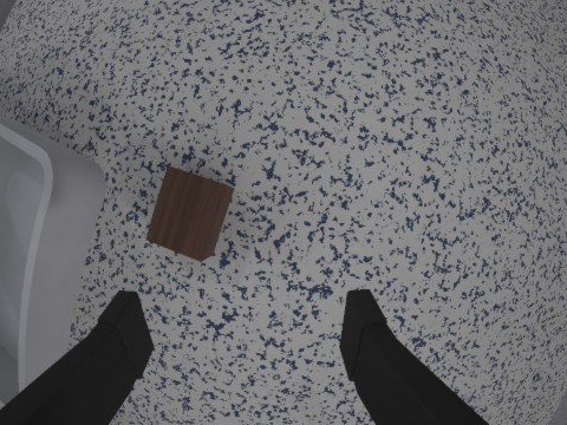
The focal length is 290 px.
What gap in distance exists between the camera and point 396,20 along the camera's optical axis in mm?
191

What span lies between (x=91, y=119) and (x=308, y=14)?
0.193 metres

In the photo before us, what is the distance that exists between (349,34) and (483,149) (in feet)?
0.453

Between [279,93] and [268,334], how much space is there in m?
0.168

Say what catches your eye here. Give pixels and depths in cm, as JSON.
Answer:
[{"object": "block", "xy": [189, 214], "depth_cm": 16.4}]

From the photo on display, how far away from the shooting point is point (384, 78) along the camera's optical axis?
191 millimetres

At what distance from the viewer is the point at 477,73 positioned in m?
0.190

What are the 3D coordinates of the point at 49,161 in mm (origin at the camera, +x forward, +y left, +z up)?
(133, 140, 31)

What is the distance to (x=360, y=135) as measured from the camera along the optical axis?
0.628 ft

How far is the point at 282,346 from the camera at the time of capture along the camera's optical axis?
0.632ft

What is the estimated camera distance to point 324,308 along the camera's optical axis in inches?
7.57

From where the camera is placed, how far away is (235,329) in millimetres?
193

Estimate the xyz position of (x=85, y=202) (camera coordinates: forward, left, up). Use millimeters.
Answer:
(171, 138, 7)

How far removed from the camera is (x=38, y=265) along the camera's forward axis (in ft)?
0.452

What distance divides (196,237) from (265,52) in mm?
140
